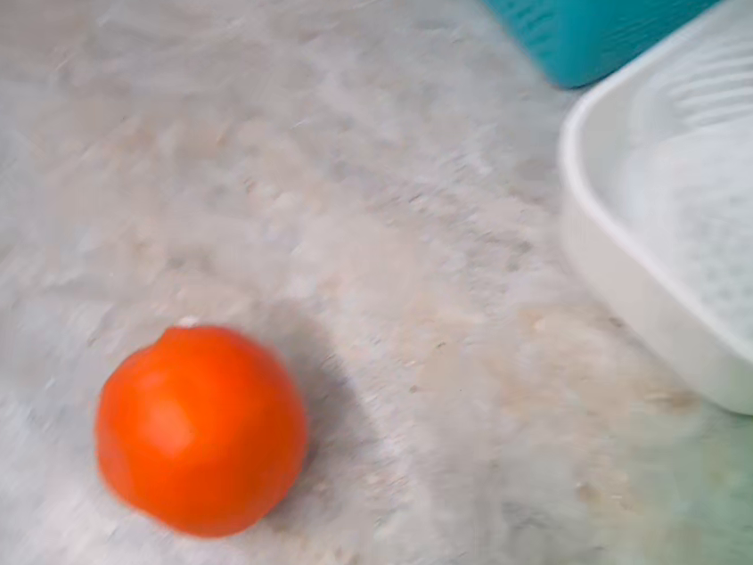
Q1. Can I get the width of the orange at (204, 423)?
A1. 7.8 centimeters

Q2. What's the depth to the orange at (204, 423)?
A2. 21.4 centimeters

